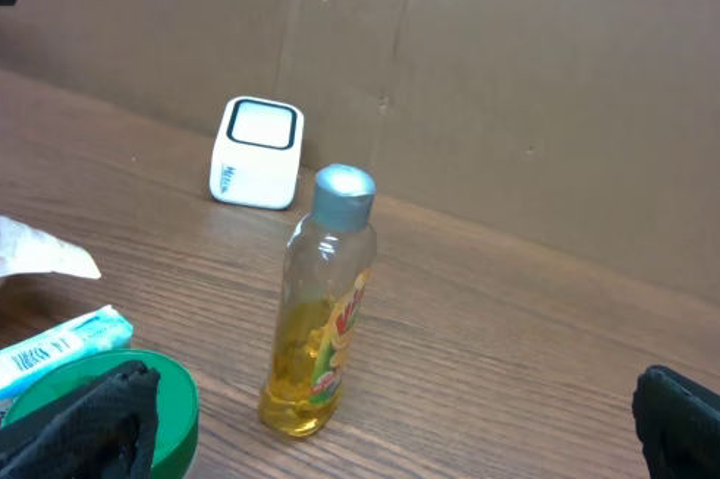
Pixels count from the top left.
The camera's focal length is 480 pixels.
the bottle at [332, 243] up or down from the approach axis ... down
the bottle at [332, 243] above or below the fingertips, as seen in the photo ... above
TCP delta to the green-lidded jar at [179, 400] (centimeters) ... left by 9.4, down by 7.9, forward by 7.2
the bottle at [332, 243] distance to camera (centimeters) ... 23.9
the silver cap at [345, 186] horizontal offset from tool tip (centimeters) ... left by 3.2
